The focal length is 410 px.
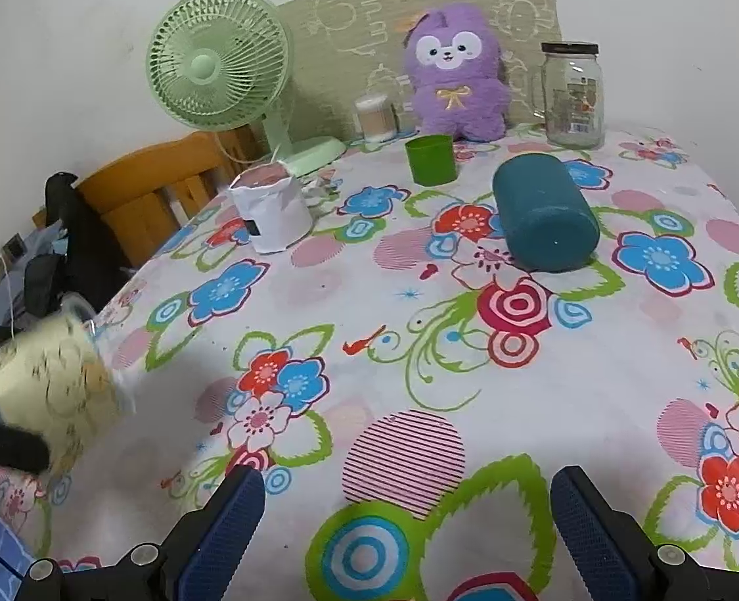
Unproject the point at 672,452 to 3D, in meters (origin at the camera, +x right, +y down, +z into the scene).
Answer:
(0.138, 0.065, 0.137)

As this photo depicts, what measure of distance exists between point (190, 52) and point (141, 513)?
1.730 ft

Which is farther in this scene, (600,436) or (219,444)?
(219,444)

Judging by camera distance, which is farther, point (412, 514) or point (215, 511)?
point (412, 514)

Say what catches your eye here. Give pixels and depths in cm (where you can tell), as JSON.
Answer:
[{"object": "purple plush", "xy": [456, 76], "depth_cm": 48.0}, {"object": "white bag", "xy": [272, 207], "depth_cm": 36.3}, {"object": "green cup", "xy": [429, 159], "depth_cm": 40.8}, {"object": "flowered tablecloth", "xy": [542, 399], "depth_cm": 18.4}, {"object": "glass jar", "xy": [571, 95]}, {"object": "wooden chair", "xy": [154, 185], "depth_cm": 82.1}]

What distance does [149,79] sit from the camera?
0.471 m

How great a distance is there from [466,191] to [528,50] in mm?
326

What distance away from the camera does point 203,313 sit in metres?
0.341

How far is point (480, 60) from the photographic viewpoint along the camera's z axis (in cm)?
46.9

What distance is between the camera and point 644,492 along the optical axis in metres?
0.128

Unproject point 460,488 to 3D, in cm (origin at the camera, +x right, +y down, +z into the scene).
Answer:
(3.9, 8.1, 15.9)

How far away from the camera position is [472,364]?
214 millimetres

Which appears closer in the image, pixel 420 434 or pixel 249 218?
pixel 420 434

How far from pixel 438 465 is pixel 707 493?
12.9 cm

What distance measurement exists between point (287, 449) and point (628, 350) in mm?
196

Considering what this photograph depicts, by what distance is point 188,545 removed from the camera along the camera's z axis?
70 mm

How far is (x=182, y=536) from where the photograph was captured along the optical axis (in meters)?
0.073

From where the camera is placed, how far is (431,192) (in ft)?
1.332
